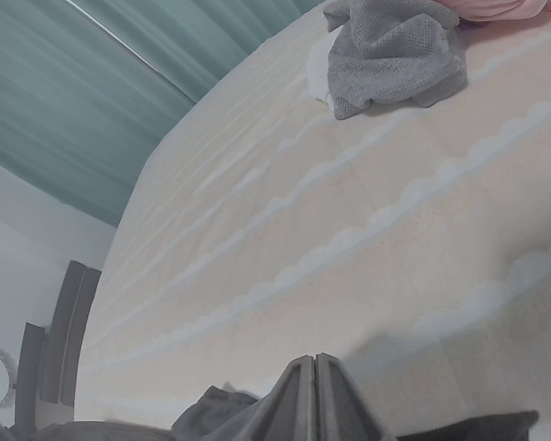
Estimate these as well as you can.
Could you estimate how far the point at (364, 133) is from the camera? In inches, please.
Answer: The camera is 7.6 inches from the point at (364, 133).
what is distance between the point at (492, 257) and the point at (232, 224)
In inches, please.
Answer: Straight line: 9.4 inches.
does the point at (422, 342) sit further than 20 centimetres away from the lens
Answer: No
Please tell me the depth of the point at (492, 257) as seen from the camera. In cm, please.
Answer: The depth is 8.8 centimetres.
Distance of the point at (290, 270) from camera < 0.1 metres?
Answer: No
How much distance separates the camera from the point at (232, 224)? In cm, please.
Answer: Close to 26.5 centimetres.
